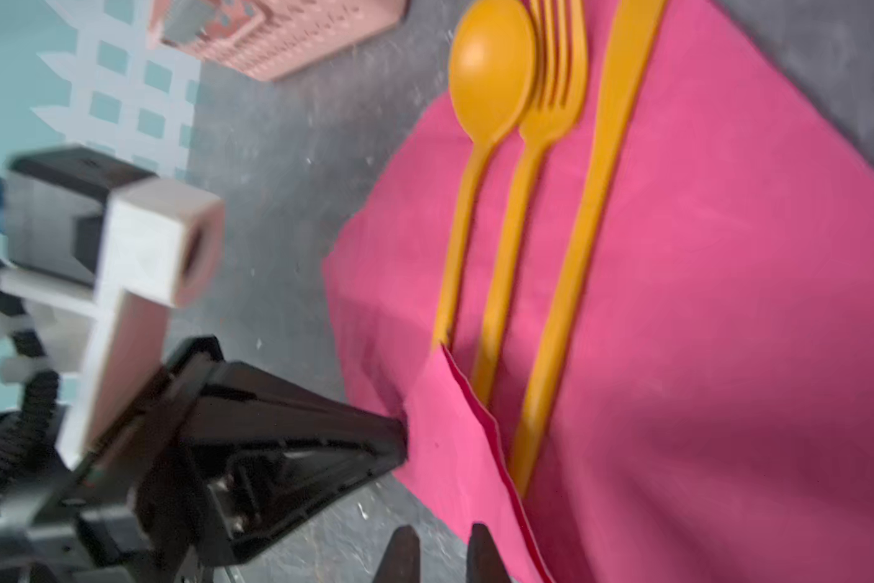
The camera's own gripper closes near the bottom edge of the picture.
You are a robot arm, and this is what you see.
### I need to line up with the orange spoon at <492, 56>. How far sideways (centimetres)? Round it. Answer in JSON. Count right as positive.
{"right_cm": 2}

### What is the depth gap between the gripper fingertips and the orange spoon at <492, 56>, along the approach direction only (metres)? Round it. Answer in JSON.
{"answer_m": 0.10}

